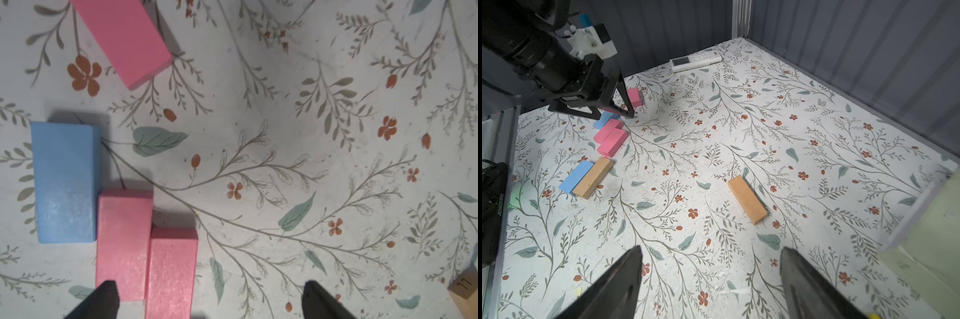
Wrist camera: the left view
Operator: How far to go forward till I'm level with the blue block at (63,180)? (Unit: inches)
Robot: 1.5in
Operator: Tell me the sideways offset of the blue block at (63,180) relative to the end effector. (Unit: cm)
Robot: 7.6cm to the left
